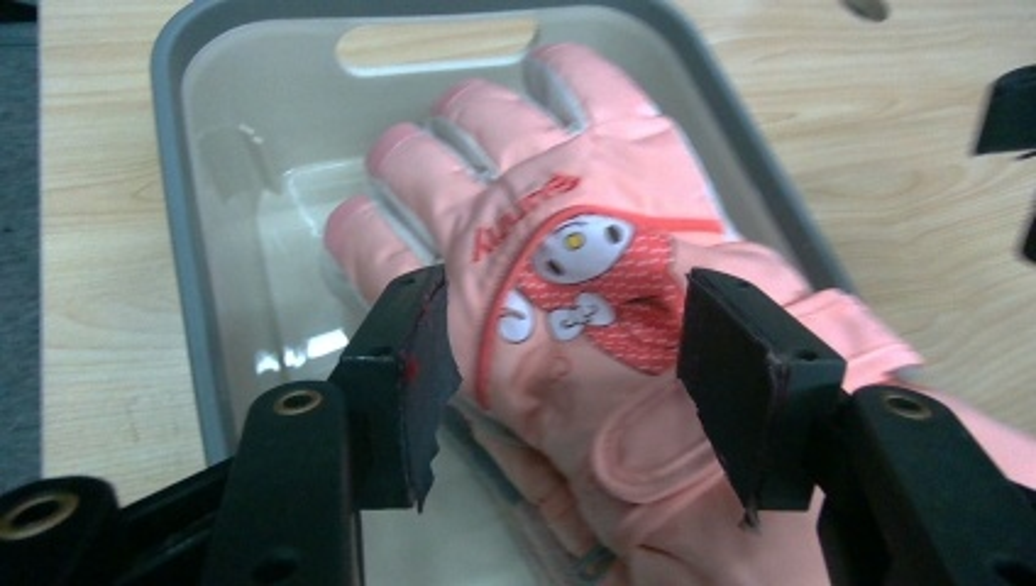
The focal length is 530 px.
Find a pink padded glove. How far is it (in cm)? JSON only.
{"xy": [546, 189], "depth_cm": 12.3}
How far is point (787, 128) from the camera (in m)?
0.341
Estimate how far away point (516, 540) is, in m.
0.200
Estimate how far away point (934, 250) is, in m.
0.325
